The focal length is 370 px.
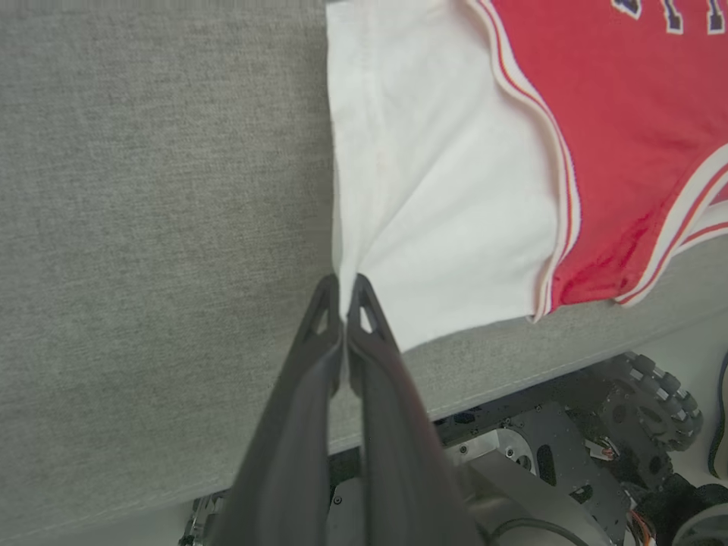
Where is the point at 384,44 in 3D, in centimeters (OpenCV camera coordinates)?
(0.8, -8.7, 13.7)

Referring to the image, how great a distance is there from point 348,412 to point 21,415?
5.01 inches

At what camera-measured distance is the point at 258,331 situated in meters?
0.145

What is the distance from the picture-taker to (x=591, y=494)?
0.475m

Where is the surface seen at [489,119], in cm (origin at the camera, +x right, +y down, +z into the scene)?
(5.2, -6.5, 15.8)

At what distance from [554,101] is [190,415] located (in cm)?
20.7

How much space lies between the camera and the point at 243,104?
0.428 ft

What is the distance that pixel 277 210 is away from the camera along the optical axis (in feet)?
0.461

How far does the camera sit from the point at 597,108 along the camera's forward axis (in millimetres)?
180

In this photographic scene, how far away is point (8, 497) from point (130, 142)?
0.140 meters

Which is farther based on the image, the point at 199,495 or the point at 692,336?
the point at 692,336

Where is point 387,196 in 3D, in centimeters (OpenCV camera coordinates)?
(0.9, -2.9, 13.9)

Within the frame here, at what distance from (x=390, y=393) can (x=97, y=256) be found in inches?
4.44

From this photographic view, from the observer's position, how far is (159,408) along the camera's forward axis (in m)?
0.137

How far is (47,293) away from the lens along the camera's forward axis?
0.379 feet

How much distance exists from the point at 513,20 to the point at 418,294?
0.124 m

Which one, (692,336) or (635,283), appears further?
(692,336)

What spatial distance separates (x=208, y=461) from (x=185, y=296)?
71 millimetres

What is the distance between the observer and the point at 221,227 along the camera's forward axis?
0.439 ft

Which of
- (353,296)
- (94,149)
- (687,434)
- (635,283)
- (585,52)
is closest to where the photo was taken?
(353,296)

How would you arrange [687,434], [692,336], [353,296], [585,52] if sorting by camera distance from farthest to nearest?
[692,336]
[687,434]
[585,52]
[353,296]

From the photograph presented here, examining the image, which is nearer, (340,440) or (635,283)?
(340,440)

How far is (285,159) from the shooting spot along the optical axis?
0.455 feet
